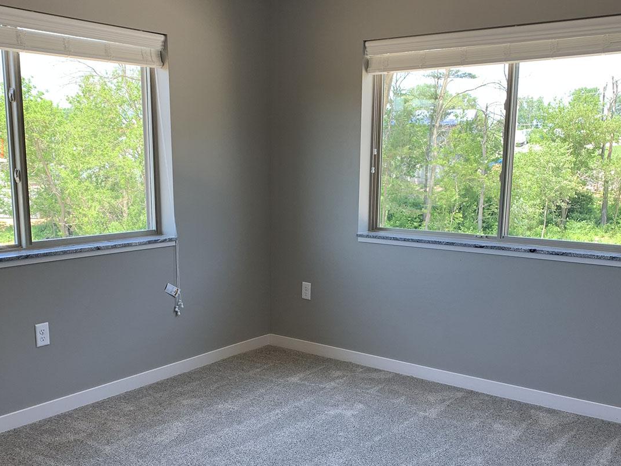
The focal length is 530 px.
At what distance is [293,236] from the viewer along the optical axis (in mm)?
3764

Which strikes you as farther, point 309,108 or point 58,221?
point 309,108

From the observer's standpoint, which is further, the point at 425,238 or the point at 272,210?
the point at 272,210

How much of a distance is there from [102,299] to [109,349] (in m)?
0.29

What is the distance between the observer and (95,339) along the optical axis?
2.88m

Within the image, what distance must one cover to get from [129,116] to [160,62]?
36 centimetres

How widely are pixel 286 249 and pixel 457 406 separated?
1.57 meters

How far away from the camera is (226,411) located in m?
2.81

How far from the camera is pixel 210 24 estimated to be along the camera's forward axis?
3308mm

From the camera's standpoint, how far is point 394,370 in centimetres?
339

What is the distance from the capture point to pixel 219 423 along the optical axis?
2668 mm

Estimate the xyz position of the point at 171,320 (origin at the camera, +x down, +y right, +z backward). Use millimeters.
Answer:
(537, -859, -3265)

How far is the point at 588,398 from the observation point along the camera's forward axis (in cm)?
282

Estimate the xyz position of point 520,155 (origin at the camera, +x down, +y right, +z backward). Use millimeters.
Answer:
(-437, 1179, -3011)

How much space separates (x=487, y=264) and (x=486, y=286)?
0.42 feet

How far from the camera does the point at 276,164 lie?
378 cm

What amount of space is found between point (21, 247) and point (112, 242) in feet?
1.53

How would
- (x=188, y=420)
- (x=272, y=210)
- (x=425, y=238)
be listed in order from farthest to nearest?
(x=272, y=210)
(x=425, y=238)
(x=188, y=420)

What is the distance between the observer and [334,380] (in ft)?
10.7

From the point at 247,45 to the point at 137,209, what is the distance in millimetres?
1329

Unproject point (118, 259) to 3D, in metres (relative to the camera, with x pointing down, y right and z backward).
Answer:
(0.15, -1.08, -2.96)

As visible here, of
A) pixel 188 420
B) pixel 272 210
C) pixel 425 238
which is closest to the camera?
pixel 188 420
